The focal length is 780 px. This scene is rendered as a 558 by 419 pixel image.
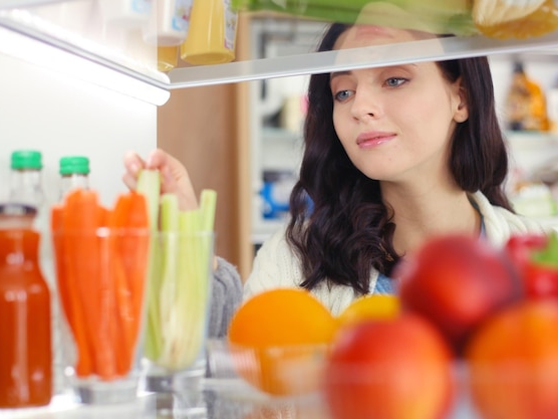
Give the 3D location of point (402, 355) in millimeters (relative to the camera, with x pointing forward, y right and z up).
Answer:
(468, 74, -87)

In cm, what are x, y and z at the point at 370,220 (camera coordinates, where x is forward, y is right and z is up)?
(184, 22, -3)

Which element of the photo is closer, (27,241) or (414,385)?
(414,385)

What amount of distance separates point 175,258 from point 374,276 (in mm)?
1111

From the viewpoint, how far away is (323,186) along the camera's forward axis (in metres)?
1.89

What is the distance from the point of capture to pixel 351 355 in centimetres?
48

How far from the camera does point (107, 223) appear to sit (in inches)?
27.5

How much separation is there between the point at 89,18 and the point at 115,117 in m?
0.22

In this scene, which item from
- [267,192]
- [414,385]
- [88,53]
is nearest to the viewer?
[414,385]

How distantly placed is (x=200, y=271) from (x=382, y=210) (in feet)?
3.93

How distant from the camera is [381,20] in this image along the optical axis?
2.81ft

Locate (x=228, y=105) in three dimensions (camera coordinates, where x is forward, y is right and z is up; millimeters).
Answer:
(3224, -208, 429)

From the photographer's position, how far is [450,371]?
0.48m

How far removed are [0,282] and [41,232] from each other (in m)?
0.09

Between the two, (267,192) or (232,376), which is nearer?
(232,376)

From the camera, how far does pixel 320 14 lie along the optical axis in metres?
0.89

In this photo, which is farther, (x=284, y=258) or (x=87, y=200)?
(x=284, y=258)

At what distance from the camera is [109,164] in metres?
1.01

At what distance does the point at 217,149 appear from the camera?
122 inches

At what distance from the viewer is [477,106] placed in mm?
1803

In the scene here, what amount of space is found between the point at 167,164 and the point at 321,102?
918mm

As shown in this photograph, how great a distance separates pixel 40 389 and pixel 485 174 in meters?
1.39

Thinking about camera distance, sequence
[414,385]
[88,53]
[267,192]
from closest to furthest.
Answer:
1. [414,385]
2. [88,53]
3. [267,192]
